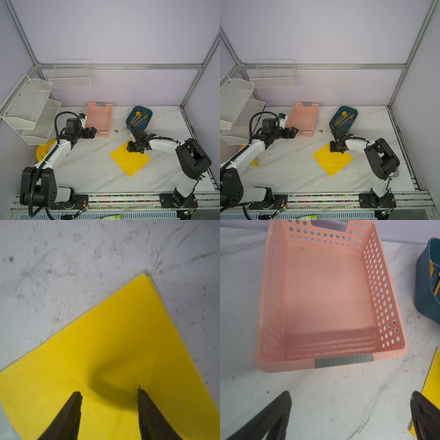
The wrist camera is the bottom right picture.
**For this image, determine the depth of the pink basket located at <379, 292>.**
25.1 centimeters

**Camera distance of the surface at <377, 274>?**
25.8 centimeters

**Depth of the surface at <324, 298> from the viewer?**
28.3 centimeters

**In this picture, how far from the camera is the surface at <232, 414>?**
20.9 centimeters

